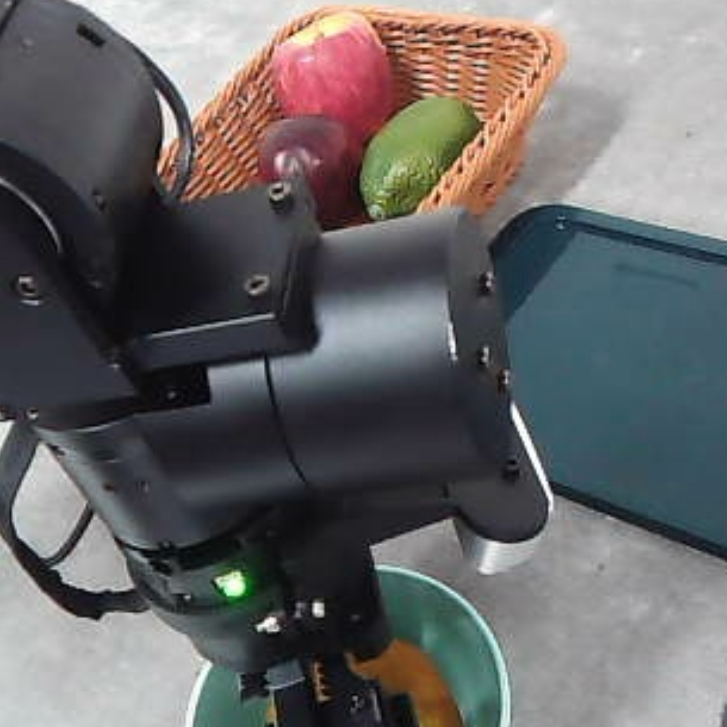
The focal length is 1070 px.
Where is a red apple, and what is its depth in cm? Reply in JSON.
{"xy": [330, 70], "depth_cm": 60.0}
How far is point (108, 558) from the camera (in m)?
0.527
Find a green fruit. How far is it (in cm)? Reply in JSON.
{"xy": [425, 137], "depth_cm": 55.9}
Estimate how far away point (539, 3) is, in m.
0.709
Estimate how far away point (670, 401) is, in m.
0.482
